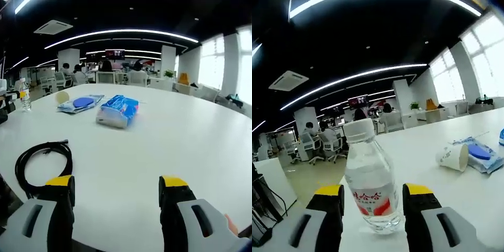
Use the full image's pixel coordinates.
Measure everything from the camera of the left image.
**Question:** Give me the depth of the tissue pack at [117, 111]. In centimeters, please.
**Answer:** 30.4 centimeters

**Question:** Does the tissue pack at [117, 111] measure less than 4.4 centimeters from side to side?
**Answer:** No

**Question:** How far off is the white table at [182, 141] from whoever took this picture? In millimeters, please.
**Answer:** 257 millimeters

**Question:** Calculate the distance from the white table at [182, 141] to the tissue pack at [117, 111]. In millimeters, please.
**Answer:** 202 millimeters

